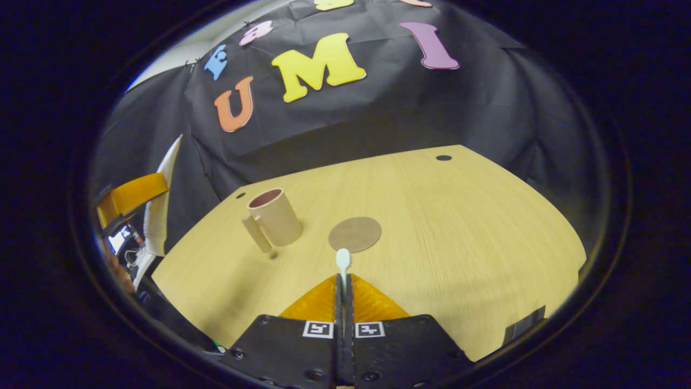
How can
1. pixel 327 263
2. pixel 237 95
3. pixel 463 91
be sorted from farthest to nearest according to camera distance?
pixel 237 95, pixel 463 91, pixel 327 263

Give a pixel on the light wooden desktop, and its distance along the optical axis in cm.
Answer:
(459, 227), 22.8 cm

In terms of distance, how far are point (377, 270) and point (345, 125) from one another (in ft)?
1.803

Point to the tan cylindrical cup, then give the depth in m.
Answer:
[274,215], 0.259 m

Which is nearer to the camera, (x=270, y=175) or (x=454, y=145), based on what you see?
(x=454, y=145)

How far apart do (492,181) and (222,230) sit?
0.767m

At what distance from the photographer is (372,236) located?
268 mm

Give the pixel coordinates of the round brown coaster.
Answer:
(354, 234)

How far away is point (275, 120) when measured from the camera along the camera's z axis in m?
0.608

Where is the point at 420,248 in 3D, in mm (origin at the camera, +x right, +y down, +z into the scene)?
(103, 79, 219)

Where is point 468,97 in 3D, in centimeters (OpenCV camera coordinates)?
(43.2, -41.0, 39.2)

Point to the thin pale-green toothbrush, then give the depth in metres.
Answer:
[343,262], 0.141 metres

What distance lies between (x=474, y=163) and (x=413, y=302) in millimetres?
459

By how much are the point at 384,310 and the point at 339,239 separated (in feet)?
0.657

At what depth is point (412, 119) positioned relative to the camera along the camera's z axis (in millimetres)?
513

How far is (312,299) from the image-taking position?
0.099 metres

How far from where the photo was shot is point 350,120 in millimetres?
558

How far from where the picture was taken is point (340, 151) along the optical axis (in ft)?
2.102

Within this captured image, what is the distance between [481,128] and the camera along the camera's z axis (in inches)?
17.54

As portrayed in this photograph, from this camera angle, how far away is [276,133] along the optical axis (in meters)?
0.636
